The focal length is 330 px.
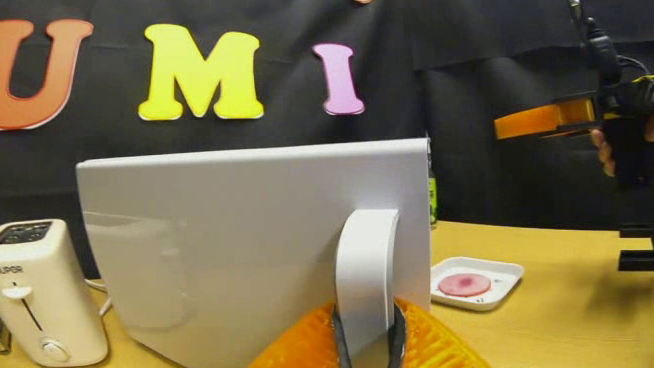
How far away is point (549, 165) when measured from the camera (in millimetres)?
895

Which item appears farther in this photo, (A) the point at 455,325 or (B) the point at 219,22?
(B) the point at 219,22

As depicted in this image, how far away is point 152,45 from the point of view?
618mm

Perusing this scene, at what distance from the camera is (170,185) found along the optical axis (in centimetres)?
16.5

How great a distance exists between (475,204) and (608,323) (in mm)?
926

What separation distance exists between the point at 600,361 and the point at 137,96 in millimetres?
914

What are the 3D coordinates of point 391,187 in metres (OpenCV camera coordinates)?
(0.028, 0.002, 0.135)

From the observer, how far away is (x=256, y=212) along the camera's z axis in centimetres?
15.4

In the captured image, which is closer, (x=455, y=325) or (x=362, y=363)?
(x=362, y=363)

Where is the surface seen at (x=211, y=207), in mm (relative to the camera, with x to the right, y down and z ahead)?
(-61, 15, 161)

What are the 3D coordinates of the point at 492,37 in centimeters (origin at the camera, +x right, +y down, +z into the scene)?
(59.1, -61.0, 93.0)

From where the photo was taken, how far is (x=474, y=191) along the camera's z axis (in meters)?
1.099

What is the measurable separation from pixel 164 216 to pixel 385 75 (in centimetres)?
110.7

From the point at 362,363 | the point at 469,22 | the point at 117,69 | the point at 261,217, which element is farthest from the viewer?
the point at 469,22

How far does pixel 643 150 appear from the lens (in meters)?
0.201

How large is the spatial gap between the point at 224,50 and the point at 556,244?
0.941 meters

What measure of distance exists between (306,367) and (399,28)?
1.393 m

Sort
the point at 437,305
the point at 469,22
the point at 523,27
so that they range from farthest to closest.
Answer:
the point at 469,22, the point at 523,27, the point at 437,305

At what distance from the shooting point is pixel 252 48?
0.800m

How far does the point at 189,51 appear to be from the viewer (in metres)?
0.687

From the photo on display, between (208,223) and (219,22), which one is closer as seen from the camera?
(208,223)

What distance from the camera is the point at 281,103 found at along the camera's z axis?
2.802 feet

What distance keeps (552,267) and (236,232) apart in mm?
493
